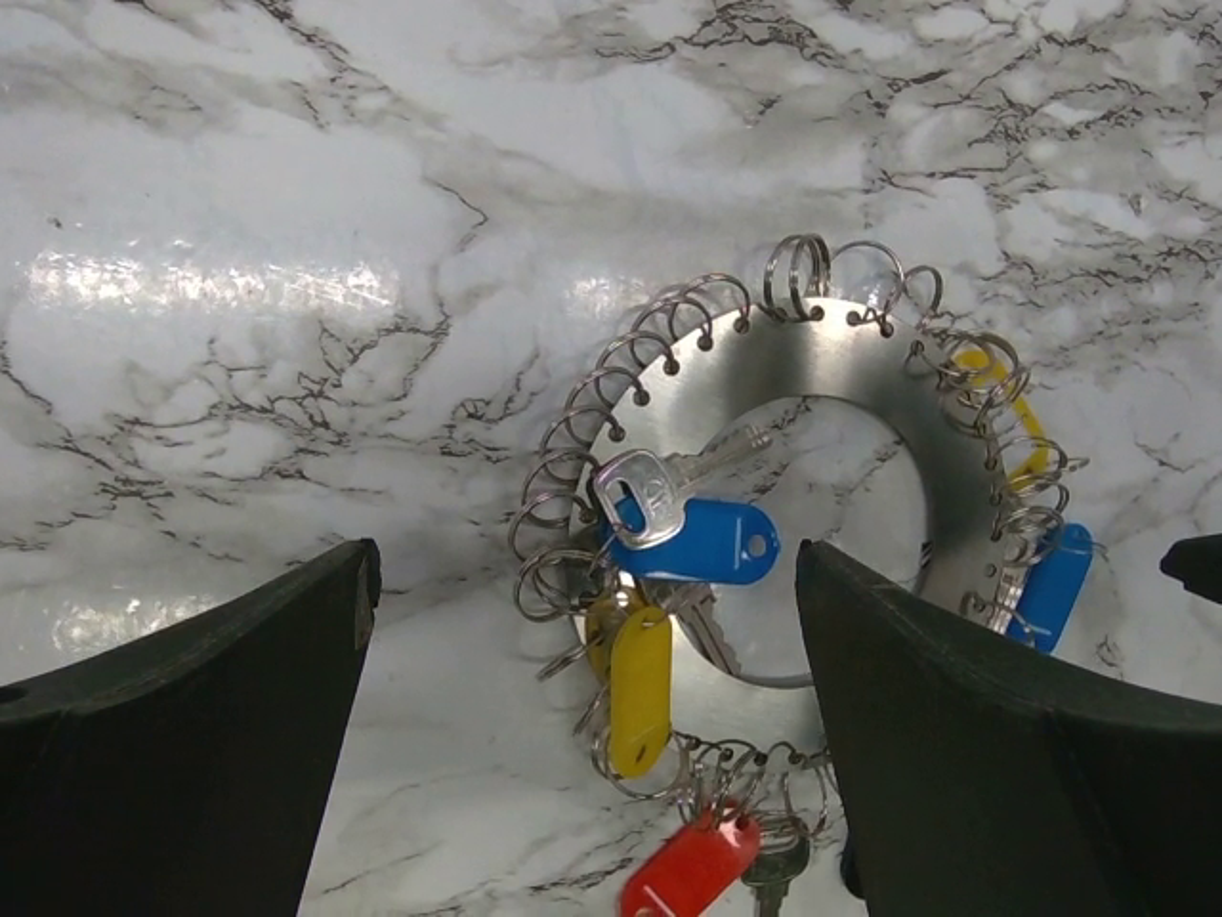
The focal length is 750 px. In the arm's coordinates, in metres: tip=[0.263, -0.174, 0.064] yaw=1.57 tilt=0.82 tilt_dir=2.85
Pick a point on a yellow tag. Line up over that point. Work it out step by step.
Yellow tag: at (638, 736)
Where the gripper would land: (537, 522)
Error right in the picture ≈ 0.024 m
Error up in the picture ≈ -0.058 m
Picture right, in the arm's axes = (cos(yaw), sin(yaw)) = (cos(1.57), sin(1.57)) = (0.001, 1.000)
Picture up, in the arm's axes = (-sin(yaw), cos(yaw)) = (-1.000, 0.001)
Move = error right * picture right + error up * picture up = 0.024 * (0.001, 1.000) + (-0.058) * (-1.000, 0.001) = (0.058, 0.024) m
Target = tip + move = (0.263, -0.174) + (0.058, 0.024) = (0.321, -0.150) m
Distance to move = sqrt(0.058^2 + 0.024^2) = 0.063 m
Lined up already (within 0.02 m)? 0.063 >= 0.02, so no
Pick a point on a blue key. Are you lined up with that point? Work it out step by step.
Blue key: at (728, 543)
Where the gripper would land: (537, 522)
Error right in the picture ≈ 0.050 m
Error up in the picture ≈ -0.008 m
Picture right, in the arm's axes = (cos(yaw), sin(yaw)) = (cos(1.57), sin(1.57)) = (0.001, 1.000)
Picture up, in the arm's axes = (-sin(yaw), cos(yaw)) = (-1.000, 0.001)
Move = error right * picture right + error up * picture up = 0.050 * (0.001, 1.000) + (-0.008) * (-1.000, 0.001) = (0.008, 0.050) m
Target = tip + move = (0.263, -0.174) + (0.008, 0.050) = (0.271, -0.124) m
Distance to move = sqrt(0.008^2 + 0.050^2) = 0.051 m
Lined up (within 0.02 m)? 0.051 >= 0.02, so no
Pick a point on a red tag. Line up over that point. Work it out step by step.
Red tag: at (701, 860)
Where the gripper would land: (537, 522)
Error right in the picture ≈ 0.047 m
Error up in the picture ≈ -0.104 m
Picture right, in the arm's axes = (cos(yaw), sin(yaw)) = (cos(1.57), sin(1.57)) = (0.001, 1.000)
Picture up, in the arm's axes = (-sin(yaw), cos(yaw)) = (-1.000, 0.001)
Move = error right * picture right + error up * picture up = 0.047 * (0.001, 1.000) + (-0.104) * (-1.000, 0.001) = (0.104, 0.047) m
Target = tip + move = (0.263, -0.174) + (0.104, 0.047) = (0.367, -0.127) m
Distance to move = sqrt(0.104^2 + 0.047^2) = 0.114 m
Lined up already (within 0.02 m)? 0.114 >= 0.02, so no
